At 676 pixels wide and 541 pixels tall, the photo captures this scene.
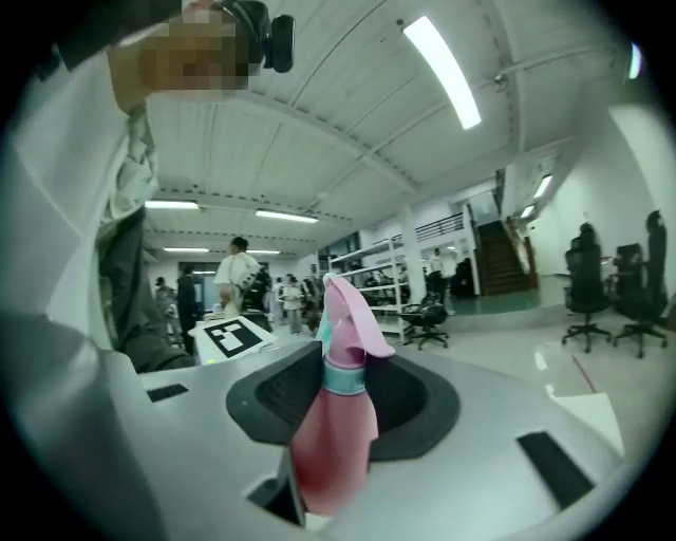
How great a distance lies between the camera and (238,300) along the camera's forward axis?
1.380 metres

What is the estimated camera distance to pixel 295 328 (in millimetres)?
3585

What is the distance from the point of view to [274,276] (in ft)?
16.626

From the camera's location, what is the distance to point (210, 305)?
13.531 ft

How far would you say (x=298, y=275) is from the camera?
535.1 centimetres

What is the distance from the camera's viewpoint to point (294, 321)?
356.4 cm

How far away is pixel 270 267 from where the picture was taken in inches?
198.06

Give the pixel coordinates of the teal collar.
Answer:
(343,375)
